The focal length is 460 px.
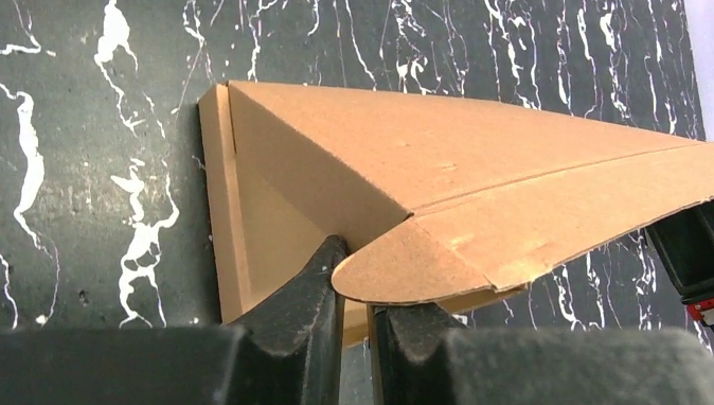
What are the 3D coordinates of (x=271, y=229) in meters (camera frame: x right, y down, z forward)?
(-0.036, 0.011, 0.196)

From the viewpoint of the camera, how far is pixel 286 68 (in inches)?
10.17

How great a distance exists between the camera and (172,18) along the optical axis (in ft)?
0.737

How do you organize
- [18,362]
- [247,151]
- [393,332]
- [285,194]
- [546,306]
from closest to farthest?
[18,362]
[393,332]
[285,194]
[247,151]
[546,306]

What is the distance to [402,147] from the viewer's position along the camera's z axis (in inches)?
6.27

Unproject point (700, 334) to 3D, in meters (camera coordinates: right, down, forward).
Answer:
(0.412, 0.158, 0.540)

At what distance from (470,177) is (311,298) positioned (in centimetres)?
6.8

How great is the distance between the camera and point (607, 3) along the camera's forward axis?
0.493 m

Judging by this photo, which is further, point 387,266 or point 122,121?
point 122,121

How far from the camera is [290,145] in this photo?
168 mm

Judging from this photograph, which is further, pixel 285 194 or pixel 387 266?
pixel 285 194

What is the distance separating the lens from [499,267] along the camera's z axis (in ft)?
0.321

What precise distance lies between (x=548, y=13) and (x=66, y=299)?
1.429ft

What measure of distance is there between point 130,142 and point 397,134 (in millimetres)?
124

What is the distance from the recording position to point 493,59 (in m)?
0.366

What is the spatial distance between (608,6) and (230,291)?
50.5 cm

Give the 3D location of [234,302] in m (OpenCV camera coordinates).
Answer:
(-0.055, 0.045, 0.208)

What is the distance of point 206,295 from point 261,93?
0.325 feet

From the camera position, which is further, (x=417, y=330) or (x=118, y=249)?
(x=118, y=249)

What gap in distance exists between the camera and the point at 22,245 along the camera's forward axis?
0.183 meters

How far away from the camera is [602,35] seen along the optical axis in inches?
18.77

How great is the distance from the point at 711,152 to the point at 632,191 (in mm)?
100

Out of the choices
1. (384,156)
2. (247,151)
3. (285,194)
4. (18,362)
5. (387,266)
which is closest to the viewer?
(18,362)
